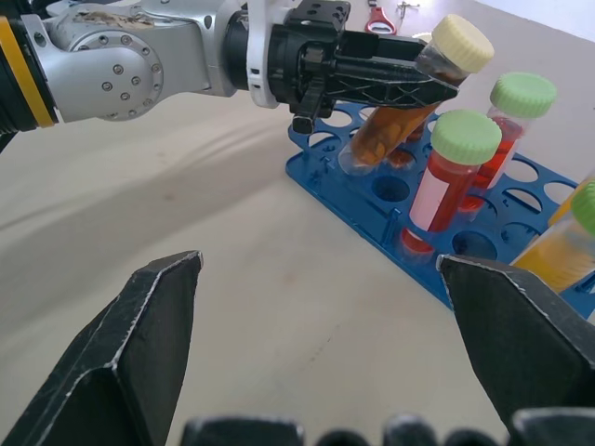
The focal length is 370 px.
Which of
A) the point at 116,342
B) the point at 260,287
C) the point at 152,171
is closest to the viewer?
the point at 116,342

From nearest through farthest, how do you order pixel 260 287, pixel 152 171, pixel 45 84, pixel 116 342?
pixel 116 342
pixel 45 84
pixel 260 287
pixel 152 171

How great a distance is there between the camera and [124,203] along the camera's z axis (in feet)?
0.985

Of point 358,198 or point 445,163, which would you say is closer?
point 445,163

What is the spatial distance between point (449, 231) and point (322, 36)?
147mm

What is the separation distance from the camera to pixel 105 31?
7.67 inches

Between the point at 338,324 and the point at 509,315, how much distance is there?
177mm

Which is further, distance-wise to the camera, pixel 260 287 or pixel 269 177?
pixel 269 177

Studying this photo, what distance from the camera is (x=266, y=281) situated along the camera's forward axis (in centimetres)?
26.1

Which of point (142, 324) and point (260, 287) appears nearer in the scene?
point (142, 324)

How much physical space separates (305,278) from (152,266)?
0.190 metres

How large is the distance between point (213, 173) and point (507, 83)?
0.231 meters

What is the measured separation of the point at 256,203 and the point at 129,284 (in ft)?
0.779

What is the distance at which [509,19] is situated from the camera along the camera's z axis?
0.588 meters

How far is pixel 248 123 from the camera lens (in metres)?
0.379

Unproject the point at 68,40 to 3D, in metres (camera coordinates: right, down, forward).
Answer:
(-0.119, -0.096, 0.192)

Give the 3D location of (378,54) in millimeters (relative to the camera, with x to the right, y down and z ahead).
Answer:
(55, -108, 235)

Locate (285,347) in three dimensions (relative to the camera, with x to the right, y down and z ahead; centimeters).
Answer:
(-0.5, 7.9, 23.0)

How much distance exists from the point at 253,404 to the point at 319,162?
19.4cm

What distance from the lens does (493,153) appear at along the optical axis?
193 millimetres

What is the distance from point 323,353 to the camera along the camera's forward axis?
22.9 cm

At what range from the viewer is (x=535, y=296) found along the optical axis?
0.069m

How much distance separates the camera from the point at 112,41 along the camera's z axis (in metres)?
0.198
